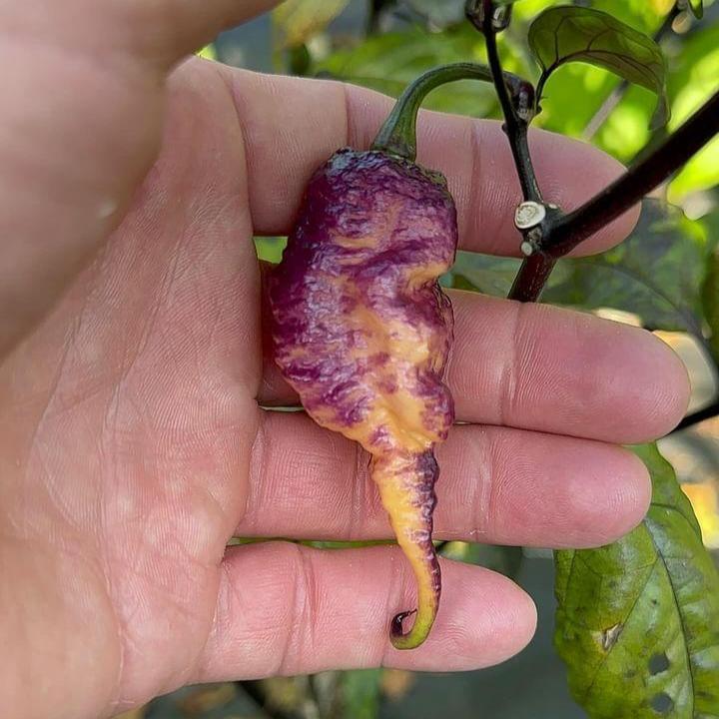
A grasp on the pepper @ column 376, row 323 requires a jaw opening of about 32 millimetres.
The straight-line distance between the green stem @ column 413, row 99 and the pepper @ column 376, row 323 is 43 millimetres.
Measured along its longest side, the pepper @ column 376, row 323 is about 97 millimetres.
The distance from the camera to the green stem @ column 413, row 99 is 235 millimetres.
